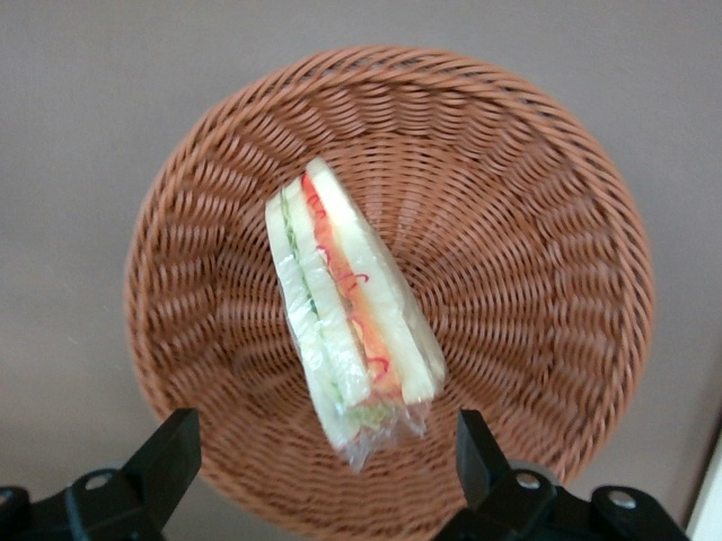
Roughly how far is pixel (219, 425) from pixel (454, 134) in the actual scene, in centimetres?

23.2 centimetres

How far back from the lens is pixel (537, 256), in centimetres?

27.4 centimetres

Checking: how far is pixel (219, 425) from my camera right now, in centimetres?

28.1 centimetres

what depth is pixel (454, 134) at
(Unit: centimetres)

25.4 centimetres

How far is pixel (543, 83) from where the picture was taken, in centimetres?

26.7 centimetres

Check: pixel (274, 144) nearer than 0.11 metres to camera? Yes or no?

no

